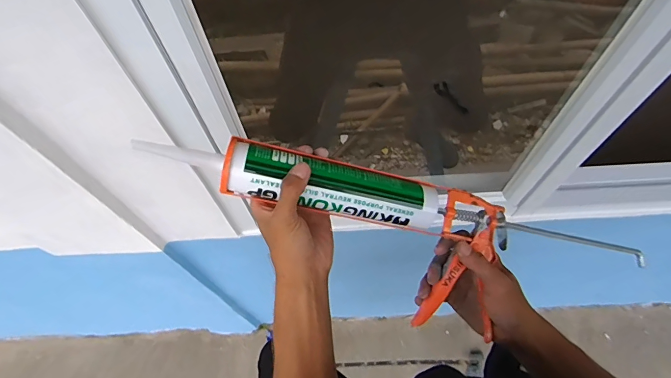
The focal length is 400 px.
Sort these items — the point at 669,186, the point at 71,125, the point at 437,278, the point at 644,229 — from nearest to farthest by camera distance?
the point at 437,278 < the point at 71,125 < the point at 669,186 < the point at 644,229

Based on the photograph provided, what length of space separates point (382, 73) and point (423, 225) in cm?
202.2

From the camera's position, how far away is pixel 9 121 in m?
0.517

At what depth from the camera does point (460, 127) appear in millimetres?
2388

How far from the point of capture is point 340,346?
1800 mm

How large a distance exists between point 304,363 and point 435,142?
45.05 inches

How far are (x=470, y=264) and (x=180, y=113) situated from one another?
1.407 feet

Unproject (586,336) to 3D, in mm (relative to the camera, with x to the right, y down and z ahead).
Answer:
(1175, 687, 1847)

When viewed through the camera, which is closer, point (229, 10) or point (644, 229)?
point (644, 229)

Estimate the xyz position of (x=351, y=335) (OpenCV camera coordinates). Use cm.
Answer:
(7.4, 68.2, 184.0)

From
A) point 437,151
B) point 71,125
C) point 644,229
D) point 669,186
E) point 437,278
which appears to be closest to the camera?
point 437,278

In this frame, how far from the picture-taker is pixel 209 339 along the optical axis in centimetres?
187.9

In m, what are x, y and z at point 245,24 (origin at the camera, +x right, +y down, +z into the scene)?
(-0.601, -1.105, 2.653)

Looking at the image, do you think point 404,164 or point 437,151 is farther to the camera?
point 404,164

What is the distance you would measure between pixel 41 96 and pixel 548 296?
6.853 ft

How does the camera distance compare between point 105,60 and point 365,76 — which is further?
point 365,76

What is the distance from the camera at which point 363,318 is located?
1887 millimetres

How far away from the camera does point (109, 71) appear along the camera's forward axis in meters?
0.473

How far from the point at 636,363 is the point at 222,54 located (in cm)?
269.2

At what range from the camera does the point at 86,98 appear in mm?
521

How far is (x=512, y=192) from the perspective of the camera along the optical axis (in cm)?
85.3

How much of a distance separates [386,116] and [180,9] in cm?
200.0

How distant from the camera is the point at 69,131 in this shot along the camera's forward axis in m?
0.585
